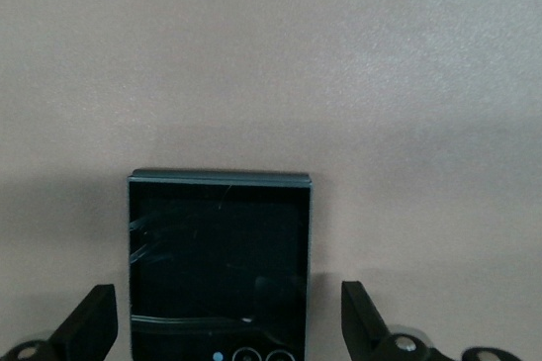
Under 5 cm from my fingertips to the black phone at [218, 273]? Yes
